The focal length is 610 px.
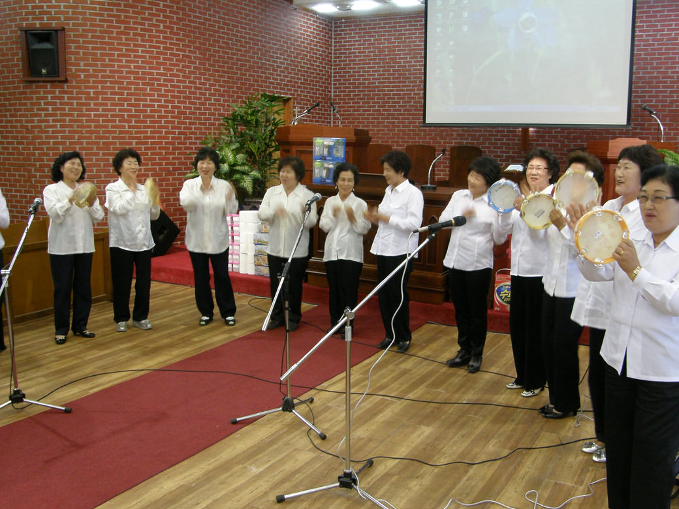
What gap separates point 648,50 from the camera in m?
9.17

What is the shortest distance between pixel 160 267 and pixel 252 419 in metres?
4.15

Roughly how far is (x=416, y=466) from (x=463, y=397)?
1.00 m

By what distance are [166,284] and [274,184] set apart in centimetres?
229

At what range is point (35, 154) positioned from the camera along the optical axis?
25.7 ft

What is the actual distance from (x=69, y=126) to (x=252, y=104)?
243cm

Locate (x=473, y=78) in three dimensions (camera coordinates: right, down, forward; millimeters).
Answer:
(1967, -2586, 8946)

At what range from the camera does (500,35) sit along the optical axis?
28.5 feet

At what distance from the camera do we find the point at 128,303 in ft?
18.4

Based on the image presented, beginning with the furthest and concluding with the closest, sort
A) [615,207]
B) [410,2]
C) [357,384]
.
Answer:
1. [410,2]
2. [357,384]
3. [615,207]

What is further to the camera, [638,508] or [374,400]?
[374,400]

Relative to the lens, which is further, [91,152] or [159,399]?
[91,152]

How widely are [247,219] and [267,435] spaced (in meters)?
3.70

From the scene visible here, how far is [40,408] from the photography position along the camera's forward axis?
3858 mm

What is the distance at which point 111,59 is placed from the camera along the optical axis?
7714 mm

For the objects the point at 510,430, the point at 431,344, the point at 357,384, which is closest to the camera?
the point at 510,430

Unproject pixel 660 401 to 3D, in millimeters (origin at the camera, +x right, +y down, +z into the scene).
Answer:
(1181, 541, 2292)

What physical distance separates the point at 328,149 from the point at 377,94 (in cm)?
496

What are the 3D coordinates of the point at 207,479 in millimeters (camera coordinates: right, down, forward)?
(-657, 1125, 3056)

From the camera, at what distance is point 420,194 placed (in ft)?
15.6

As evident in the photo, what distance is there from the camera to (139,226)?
521 cm

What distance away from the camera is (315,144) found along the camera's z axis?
6.78 metres

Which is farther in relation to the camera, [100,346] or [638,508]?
[100,346]
